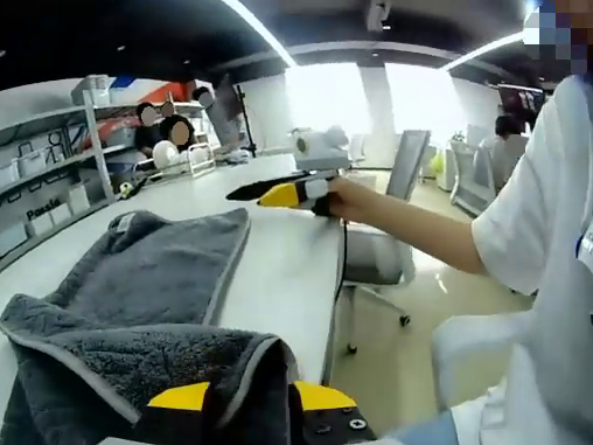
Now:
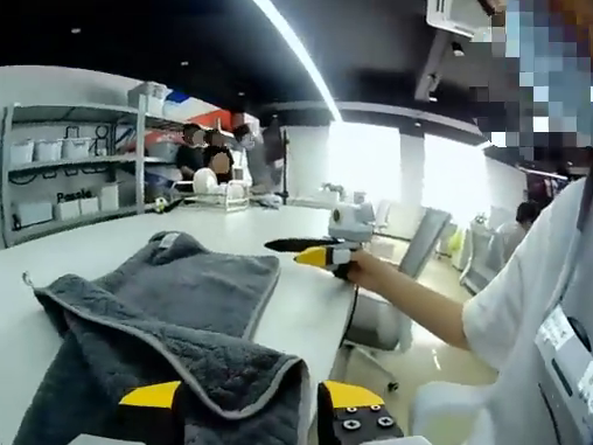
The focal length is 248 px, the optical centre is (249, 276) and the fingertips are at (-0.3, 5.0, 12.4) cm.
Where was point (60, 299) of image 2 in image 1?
[5, 327]
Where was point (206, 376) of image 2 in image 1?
[140, 395]
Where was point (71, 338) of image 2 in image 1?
[20, 368]
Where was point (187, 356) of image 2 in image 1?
[112, 372]
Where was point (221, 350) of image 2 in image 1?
[158, 353]
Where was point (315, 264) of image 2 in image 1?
[287, 205]
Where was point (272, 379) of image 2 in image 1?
[242, 374]
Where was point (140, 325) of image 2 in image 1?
[63, 339]
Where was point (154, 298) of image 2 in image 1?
[111, 292]
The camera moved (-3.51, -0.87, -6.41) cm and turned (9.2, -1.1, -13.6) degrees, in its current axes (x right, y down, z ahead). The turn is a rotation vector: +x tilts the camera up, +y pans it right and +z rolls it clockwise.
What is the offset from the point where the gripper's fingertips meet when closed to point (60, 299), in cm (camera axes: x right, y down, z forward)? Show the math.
Match in image 1: (5, 327)
Lens distortion: too large to triangulate
Depth by eye ≈ 21.0 cm
Right of the camera ≈ -20.5 cm
Down from the camera ≈ 2.5 cm
Offset = (right, down, depth) − fingertips = (-20.5, 2.5, 21.0) − (-0.3, 5.0, 12.4) = (-20.2, -2.5, 8.6) cm
Between the fingers? no
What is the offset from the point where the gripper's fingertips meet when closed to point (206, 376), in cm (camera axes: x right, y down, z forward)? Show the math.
Match in image 1: (140, 395)
Lens distortion: too large to triangulate
Depth by eye ≈ 15.8 cm
Right of the camera ≈ -3.0 cm
Down from the camera ≈ 6.8 cm
Offset = (right, down, depth) − fingertips = (-3.0, 6.8, 15.8) − (-0.3, 5.0, 12.4) = (-2.7, 1.8, 3.4) cm
Between the fingers? no
